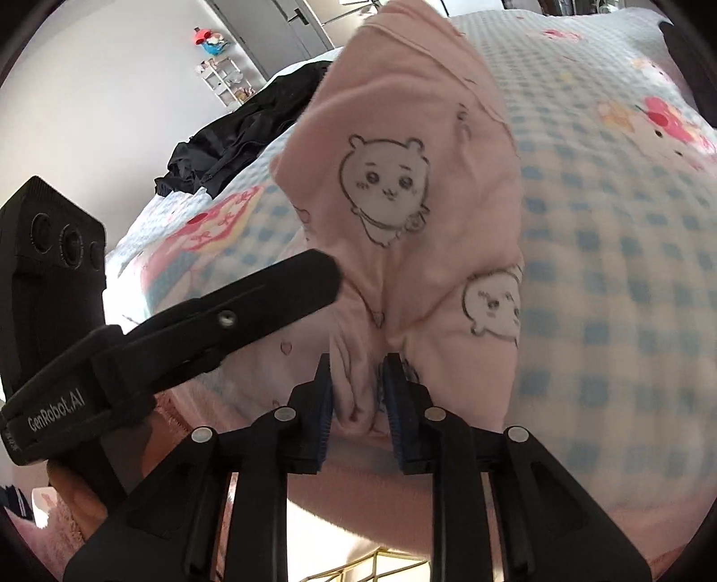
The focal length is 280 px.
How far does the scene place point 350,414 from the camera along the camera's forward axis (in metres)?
0.11

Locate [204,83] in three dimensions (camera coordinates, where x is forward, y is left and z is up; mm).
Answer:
(1649, 1376, 1879)

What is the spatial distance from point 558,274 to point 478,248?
50mm

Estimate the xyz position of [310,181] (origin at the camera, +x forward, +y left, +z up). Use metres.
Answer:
(0.098, 0.018, 0.042)

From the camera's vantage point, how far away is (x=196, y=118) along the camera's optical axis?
1.74 m

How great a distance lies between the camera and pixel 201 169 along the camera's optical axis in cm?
47.4

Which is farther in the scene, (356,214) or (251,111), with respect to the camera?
(251,111)

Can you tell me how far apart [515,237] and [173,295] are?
24.7cm

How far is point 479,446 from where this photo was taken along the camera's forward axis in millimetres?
65

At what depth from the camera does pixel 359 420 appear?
0.11 meters

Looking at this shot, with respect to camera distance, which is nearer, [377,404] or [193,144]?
[377,404]

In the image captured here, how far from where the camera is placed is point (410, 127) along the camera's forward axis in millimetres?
82

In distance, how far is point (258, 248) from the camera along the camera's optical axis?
222mm

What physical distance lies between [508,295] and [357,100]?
9.4 cm

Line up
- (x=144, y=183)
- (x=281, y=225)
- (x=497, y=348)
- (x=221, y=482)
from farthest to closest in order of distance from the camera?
(x=144, y=183), (x=281, y=225), (x=497, y=348), (x=221, y=482)

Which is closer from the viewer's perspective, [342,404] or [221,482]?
[221,482]

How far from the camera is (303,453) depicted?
65mm

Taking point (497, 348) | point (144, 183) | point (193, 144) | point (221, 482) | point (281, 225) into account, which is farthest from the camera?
point (144, 183)

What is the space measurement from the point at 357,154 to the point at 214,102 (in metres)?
2.74

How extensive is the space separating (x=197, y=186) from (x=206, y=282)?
432 millimetres

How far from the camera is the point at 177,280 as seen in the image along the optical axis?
0.674ft

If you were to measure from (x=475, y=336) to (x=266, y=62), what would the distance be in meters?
3.21

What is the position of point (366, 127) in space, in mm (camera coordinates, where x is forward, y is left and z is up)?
(84, -3, 57)
